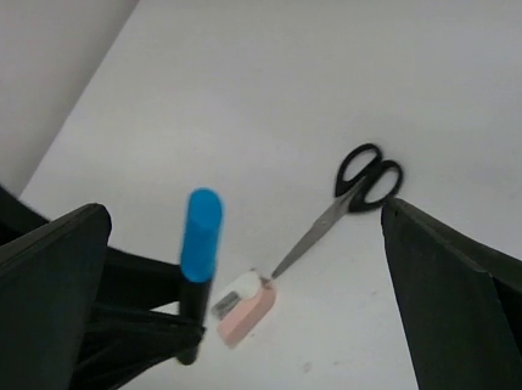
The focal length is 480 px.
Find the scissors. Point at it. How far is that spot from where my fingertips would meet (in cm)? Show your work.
Where the fingertips would meet: pixel (244, 211), depth ≈ 14.9 cm
Scissors: pixel (352, 191), depth ≈ 43.9 cm
Ahead = object depth - fingertip depth = 43.9 - 14.9 = 29.0 cm
Right of the fingertips ≈ 8.8 cm
Down from the fingertips ≈ 1.9 cm
Distance = √(ahead² + right² + down²) = √(29.0² + 8.8² + 1.9²) = 30.4 cm
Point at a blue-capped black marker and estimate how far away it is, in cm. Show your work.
Position in the image: (203, 213)
Edges: (181, 253), (215, 257)
Size in pixels = √((215 - 181)² + (257 - 253)²) = 34 px
Actual size ≈ 1.5 cm
Distance from the camera = focal length · actual size / size in pixels = 480 · 1.5 / 34 = 21.2 cm
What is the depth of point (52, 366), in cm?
10.9
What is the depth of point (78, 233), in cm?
12.5
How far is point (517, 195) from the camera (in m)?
0.361
